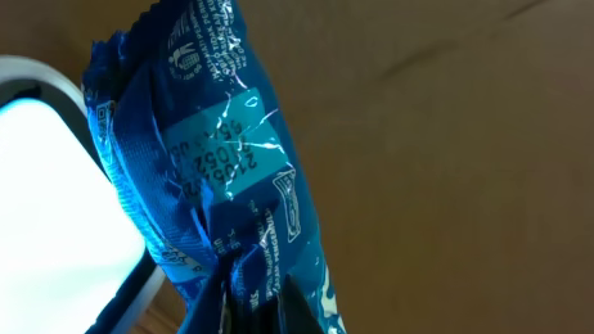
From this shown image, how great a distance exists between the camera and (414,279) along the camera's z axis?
256 mm

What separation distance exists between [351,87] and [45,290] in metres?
0.142

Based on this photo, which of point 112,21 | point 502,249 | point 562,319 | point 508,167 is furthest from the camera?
point 562,319

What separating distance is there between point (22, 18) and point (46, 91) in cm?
8.9

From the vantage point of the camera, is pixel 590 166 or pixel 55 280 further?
pixel 590 166

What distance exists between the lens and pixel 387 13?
0.173 metres

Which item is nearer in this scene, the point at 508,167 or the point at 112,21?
the point at 112,21

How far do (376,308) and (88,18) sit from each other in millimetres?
229

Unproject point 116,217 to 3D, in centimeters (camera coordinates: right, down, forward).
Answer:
(-5.5, 1.5, 12.2)

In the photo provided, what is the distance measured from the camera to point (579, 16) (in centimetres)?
17.6

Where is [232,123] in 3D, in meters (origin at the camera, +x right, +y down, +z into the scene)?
(-0.013, -0.009, 0.084)

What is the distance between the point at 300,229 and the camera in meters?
0.092

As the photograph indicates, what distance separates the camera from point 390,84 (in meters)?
0.190

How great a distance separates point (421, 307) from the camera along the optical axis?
0.885 feet

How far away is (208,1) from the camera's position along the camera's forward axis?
83 mm

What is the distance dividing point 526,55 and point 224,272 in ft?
0.541

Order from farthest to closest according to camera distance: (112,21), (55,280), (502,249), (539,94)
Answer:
(502,249) → (539,94) → (112,21) → (55,280)

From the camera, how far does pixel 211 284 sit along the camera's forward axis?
85 millimetres

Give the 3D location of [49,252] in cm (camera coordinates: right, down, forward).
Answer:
(-6.7, 2.3, 10.8)

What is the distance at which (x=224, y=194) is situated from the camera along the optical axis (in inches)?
3.26

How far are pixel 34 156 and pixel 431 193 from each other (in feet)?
0.599

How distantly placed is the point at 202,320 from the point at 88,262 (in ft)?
0.203
